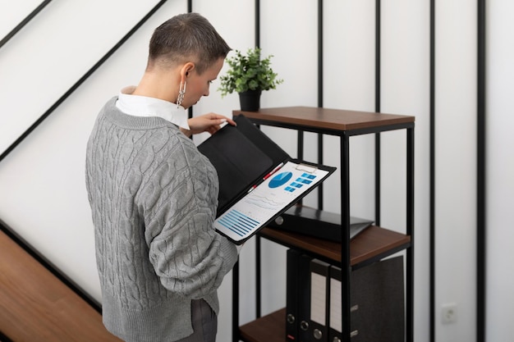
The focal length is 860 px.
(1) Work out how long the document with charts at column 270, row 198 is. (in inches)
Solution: approximately 11.9 in
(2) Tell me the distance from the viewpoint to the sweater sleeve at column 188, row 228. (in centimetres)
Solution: approximately 181.9 cm
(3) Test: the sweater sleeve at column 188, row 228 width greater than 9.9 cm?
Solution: yes
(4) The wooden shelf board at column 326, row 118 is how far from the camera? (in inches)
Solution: approximately 88.7 in
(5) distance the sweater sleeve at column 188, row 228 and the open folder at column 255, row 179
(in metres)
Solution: approximately 0.342 m
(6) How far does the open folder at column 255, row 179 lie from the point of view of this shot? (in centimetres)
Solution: approximately 211.3 cm
